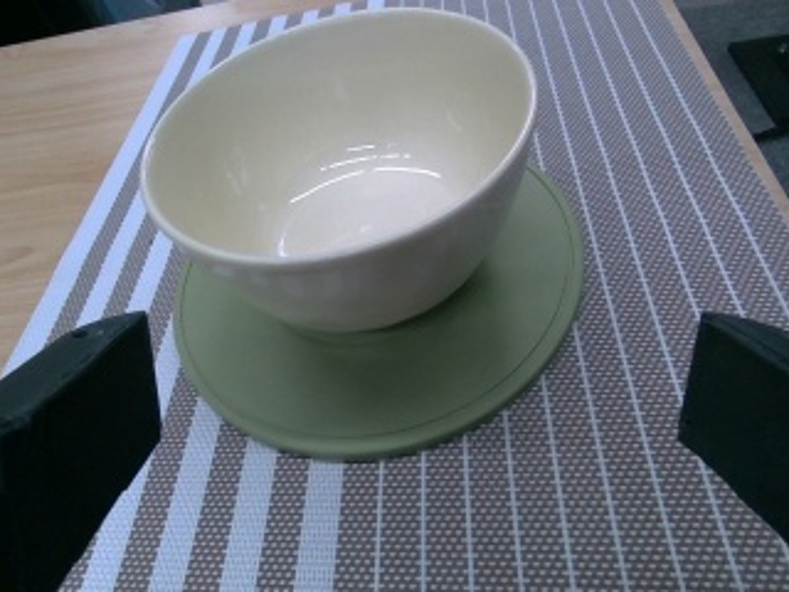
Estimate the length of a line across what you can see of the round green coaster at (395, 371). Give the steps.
Physical span ≈ 14.0 cm
Edge pixels: (198, 389), (582, 280)
Span in the image = √((582 - 198)² + (389 - 280)²) = 399 px
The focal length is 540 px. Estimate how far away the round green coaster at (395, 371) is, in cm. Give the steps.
Distance from the camera = focal length · physical span / span in the image = 540 · 14.0 / 399 = 18.9 cm
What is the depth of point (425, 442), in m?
0.163
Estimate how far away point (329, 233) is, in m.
0.210
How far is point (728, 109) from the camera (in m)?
0.226
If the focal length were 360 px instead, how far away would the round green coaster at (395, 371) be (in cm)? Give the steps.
Distance from the camera = focal length · physical span / span in the image = 360 · 14.0 / 399 = 12.6 cm
